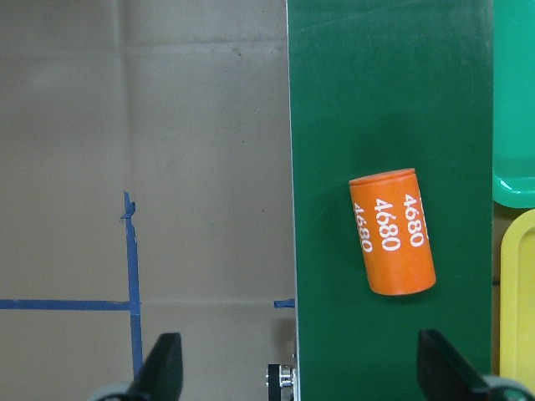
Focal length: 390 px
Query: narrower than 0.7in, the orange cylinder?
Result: no
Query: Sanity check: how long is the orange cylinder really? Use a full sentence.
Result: At its longest, the orange cylinder measures roughly 3.4in.
